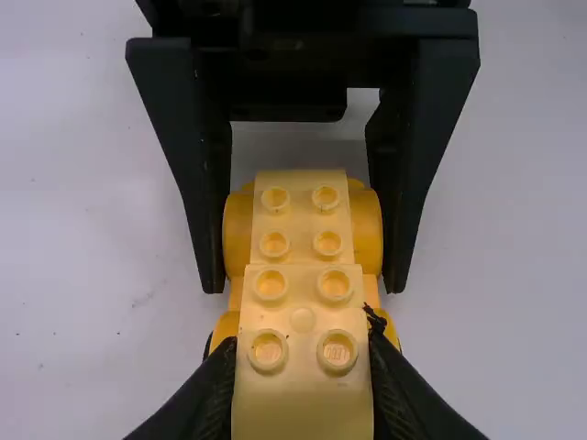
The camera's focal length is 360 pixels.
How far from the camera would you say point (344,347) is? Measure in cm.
8.6 cm
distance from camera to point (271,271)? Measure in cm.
9.7 cm
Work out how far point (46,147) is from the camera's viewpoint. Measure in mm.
183 mm
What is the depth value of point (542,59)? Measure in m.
0.212 m
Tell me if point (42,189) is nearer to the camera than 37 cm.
Yes
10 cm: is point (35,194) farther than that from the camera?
Yes
